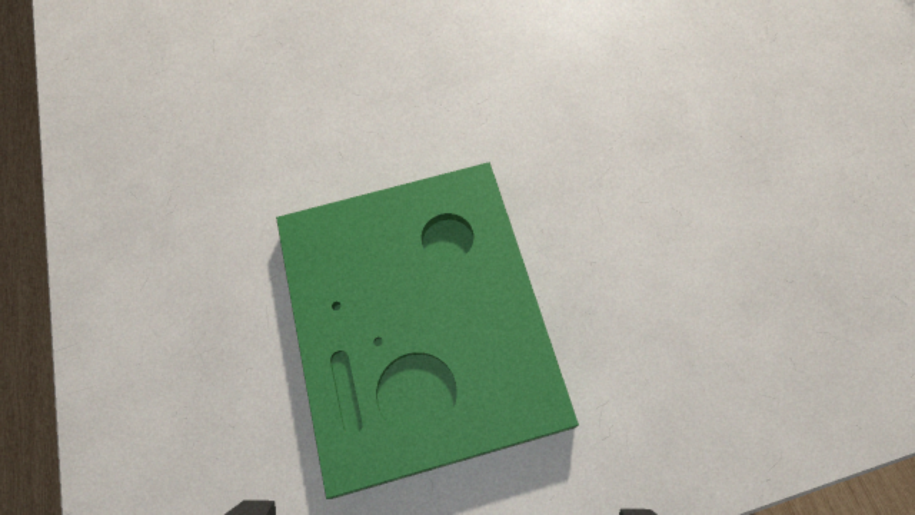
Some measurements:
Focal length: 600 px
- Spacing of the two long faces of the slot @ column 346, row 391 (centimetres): 1.0 centimetres
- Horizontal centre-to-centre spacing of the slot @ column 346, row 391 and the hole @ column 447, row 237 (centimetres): 10.5 centimetres
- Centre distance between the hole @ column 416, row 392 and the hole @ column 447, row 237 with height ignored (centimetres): 9.2 centimetres
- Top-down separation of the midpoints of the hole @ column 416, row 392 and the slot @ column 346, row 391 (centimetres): 3.8 centimetres
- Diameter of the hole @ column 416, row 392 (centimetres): 4.3 centimetres
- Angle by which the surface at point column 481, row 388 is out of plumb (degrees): 90°
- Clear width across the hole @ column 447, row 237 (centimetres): 3.1 centimetres
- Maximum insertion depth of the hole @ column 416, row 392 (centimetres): 0.5 centimetres
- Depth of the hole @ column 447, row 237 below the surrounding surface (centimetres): 0.9 centimetres
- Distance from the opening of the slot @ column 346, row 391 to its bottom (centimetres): 0.4 centimetres
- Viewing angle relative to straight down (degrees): 21°
